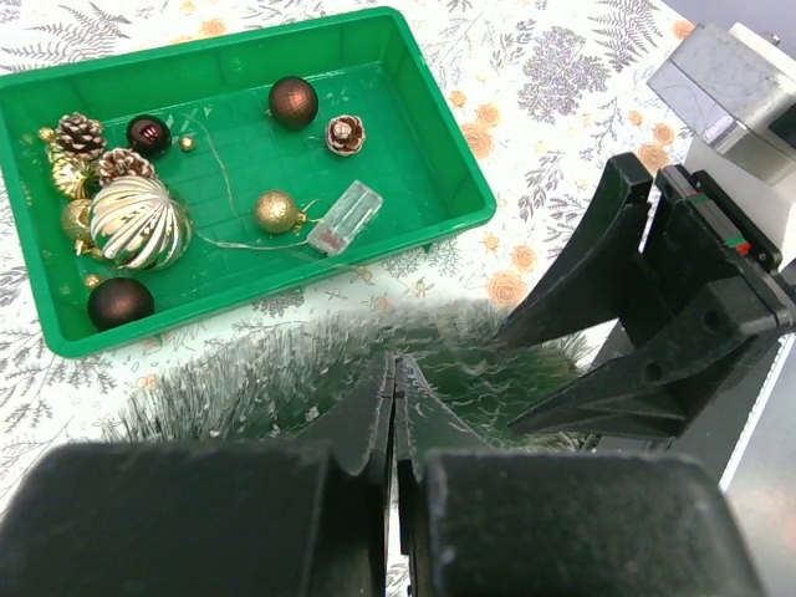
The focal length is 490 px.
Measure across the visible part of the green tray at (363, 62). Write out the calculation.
True size ≈ 36.6 cm
Opposite edges: (16, 222), (449, 113)
Size in the image = √((449 - 16)² + (222 - 113)²) = 447 px
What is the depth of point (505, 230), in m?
0.501
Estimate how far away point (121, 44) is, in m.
0.485
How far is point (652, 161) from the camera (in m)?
0.562
